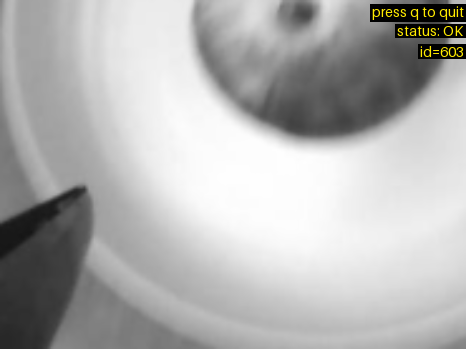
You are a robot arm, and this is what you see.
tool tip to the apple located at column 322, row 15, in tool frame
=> Looks like 2mm left, 29mm up and 43mm forward.
